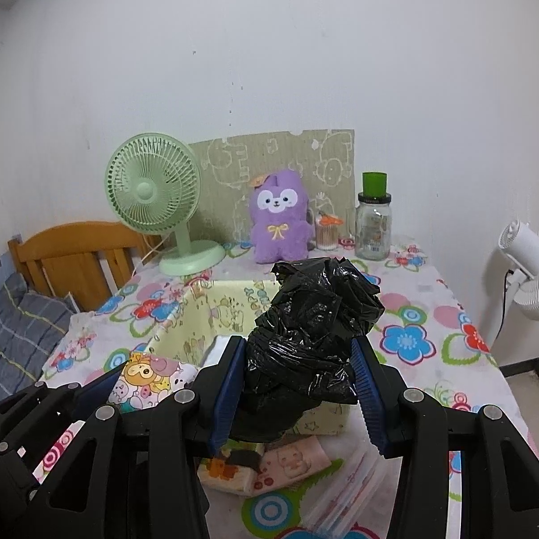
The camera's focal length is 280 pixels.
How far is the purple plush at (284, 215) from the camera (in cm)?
64.8
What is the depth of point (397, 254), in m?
0.616
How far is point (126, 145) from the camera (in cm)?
41.9
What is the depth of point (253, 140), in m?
0.625
